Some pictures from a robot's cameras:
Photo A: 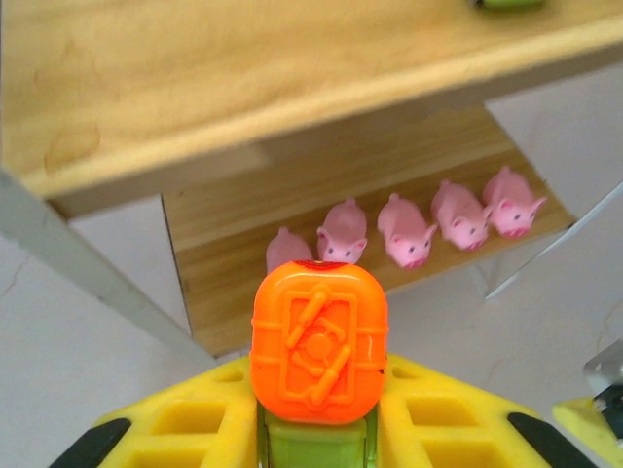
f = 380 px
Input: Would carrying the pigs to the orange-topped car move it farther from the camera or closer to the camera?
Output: Closer.
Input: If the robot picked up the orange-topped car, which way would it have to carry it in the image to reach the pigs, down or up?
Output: Up.
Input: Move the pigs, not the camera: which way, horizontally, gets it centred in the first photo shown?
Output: Left.
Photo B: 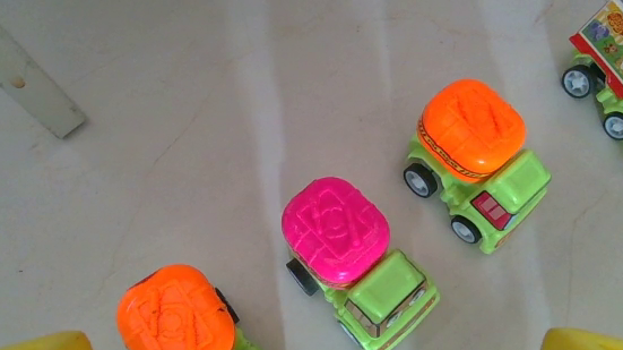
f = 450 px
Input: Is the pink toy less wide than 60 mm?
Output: Yes.
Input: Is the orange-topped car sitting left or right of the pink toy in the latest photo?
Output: Right.
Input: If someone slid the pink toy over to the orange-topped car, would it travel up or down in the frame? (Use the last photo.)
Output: Up.
